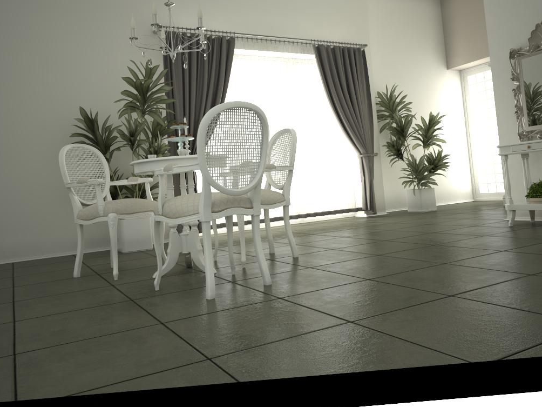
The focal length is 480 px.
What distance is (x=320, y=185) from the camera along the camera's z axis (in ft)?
22.6

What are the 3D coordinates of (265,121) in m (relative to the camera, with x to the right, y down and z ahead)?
(-0.03, -0.48, 2.75)

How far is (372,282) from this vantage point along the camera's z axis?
106 inches

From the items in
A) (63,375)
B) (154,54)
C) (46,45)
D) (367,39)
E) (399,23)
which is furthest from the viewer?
(399,23)

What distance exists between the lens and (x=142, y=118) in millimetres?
5470

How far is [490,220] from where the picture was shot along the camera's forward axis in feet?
17.8

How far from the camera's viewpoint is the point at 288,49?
6.70 m

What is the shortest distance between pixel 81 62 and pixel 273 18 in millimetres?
2778

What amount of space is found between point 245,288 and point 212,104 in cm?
373

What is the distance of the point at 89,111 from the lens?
5.49 metres

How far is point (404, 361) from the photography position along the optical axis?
153 cm

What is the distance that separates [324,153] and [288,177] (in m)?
3.22

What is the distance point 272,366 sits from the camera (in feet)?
5.18

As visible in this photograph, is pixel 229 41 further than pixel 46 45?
Yes

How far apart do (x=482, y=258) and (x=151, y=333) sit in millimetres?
2184

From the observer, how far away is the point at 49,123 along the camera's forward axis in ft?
17.4

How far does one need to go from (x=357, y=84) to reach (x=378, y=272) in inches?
185

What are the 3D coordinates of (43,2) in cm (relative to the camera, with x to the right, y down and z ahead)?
(-259, -228, 525)

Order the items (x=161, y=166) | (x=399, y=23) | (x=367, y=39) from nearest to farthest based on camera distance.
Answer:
(x=161, y=166)
(x=367, y=39)
(x=399, y=23)

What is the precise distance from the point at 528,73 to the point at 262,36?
3.32 metres

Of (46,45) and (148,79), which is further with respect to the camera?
(46,45)

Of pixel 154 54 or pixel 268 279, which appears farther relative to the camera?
pixel 154 54

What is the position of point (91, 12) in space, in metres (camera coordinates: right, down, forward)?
(-2.14, -2.27, 5.49)
